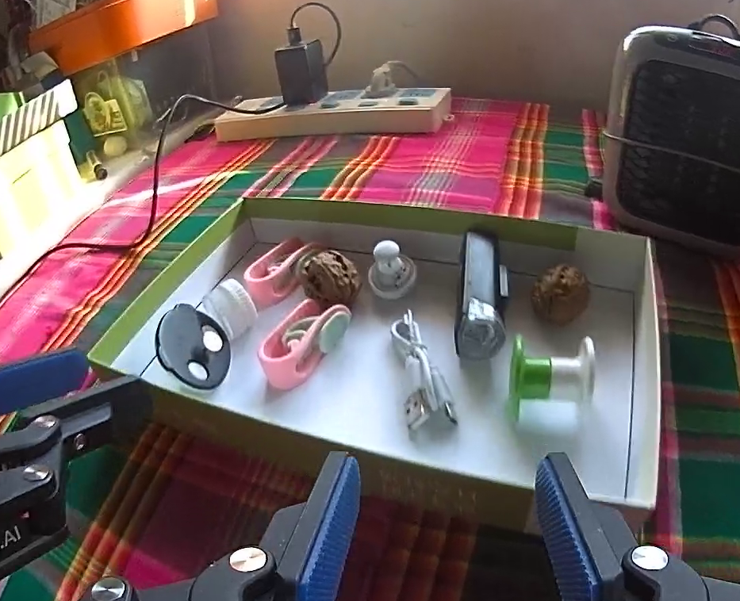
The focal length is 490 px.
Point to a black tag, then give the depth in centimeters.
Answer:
(201, 338), 22.4 centimeters

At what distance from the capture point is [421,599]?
0.14 meters

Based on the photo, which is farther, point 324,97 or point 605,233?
point 324,97

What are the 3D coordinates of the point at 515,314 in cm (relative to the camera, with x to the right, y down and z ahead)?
(7.0, 0.6, 23.0)

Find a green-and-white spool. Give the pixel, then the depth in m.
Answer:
(550,376), 0.170 m

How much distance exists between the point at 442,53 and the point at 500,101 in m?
0.11

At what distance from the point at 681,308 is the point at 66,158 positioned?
0.61 meters

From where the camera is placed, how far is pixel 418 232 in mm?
263

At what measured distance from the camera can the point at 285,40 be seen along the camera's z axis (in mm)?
602

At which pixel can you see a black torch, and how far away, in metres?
(481,295), 0.206 metres

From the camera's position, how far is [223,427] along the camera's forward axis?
0.18 metres

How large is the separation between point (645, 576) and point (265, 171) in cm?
41.8

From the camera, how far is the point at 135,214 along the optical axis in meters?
0.40

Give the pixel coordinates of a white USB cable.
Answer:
[423, 378]

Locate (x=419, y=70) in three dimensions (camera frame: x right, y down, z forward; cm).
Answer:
(5.4, -28.9, 56.1)

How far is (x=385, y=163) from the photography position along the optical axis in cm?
39.3

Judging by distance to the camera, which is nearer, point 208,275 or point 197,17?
point 208,275

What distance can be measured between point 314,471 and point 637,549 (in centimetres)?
12.1

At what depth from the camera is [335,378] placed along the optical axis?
0.714ft

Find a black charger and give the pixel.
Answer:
[301, 74]

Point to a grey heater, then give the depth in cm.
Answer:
(705, 136), 20.8 cm

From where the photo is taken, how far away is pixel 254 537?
6.48 inches

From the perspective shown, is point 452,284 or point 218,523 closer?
point 218,523
